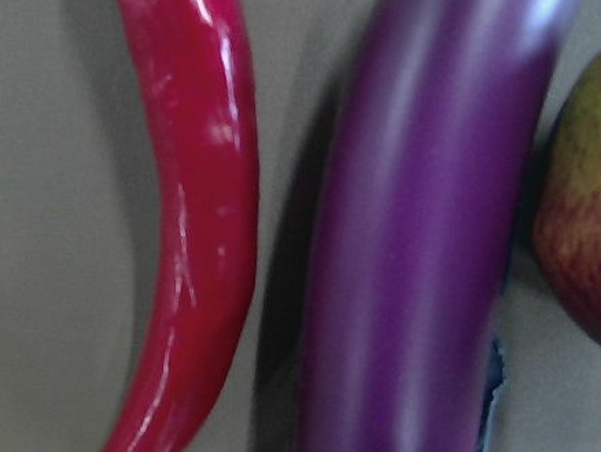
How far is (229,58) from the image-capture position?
143 mm

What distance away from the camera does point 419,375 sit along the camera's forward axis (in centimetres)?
13.2

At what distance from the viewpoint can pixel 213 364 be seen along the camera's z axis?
5.74 inches

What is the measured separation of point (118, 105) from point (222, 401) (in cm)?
8.2

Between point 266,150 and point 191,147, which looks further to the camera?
point 266,150

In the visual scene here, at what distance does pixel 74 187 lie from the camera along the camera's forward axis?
16.5cm

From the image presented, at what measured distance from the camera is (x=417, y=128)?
0.437 feet

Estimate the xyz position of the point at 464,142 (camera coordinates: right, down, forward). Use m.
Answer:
(0.033, -0.017, 0.132)

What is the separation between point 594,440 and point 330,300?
0.275 feet

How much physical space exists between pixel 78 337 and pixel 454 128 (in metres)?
0.106

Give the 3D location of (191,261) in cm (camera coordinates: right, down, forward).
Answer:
(-2.5, 0.8, 14.3)

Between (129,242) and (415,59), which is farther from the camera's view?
(129,242)

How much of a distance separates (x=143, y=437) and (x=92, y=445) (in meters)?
0.023

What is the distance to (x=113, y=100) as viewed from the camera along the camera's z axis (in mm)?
166

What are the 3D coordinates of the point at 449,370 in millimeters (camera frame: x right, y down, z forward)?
(31, 30, 133)

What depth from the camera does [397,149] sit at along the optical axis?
13.4 cm

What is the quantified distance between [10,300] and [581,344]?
0.148 metres

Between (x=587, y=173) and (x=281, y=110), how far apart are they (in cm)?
7.6

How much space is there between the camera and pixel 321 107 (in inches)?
6.60

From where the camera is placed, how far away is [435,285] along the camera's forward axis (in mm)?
132
